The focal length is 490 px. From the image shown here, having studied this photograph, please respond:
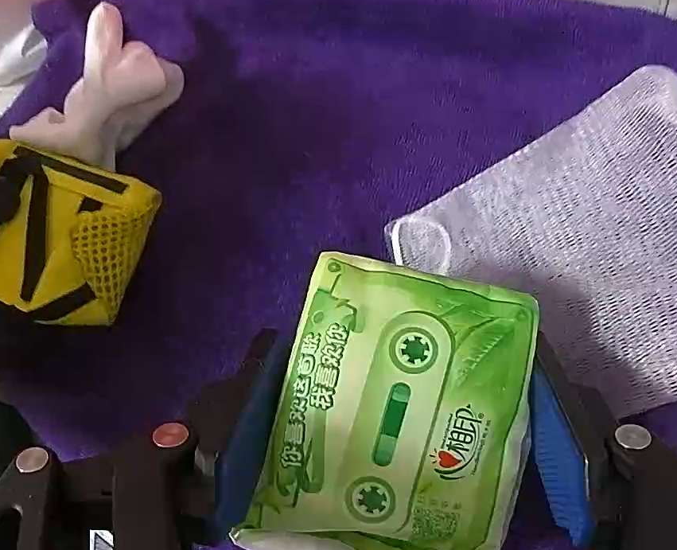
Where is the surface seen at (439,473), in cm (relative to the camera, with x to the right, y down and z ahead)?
(2.0, 4.2, 9.5)

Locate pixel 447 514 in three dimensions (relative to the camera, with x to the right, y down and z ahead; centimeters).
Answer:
(2.1, 5.1, 9.2)

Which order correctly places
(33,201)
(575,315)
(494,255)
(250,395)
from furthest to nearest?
(33,201)
(494,255)
(575,315)
(250,395)

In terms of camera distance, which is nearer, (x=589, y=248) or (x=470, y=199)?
(x=589, y=248)

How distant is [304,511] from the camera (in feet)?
0.313

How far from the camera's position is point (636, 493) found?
0.059 meters

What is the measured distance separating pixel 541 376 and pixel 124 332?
0.161 m

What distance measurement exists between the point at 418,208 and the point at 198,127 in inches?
4.51

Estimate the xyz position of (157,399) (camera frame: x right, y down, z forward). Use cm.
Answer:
(-7.0, 4.8, 17.5)

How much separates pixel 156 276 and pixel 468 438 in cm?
14.4

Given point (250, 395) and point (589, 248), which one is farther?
point (589, 248)

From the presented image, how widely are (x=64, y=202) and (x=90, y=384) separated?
7.4 centimetres

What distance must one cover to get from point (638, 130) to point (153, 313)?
183mm

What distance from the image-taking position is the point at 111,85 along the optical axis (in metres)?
0.180

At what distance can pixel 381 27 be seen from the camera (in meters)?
0.182

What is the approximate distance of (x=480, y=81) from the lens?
17.1cm

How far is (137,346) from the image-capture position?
18.5cm

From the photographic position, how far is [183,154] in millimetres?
211

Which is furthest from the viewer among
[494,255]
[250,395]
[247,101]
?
[247,101]

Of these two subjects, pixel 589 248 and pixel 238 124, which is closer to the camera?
pixel 589 248

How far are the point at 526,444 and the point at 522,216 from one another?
0.070 meters

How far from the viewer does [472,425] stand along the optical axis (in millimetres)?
97

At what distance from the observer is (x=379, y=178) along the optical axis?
0.572 ft
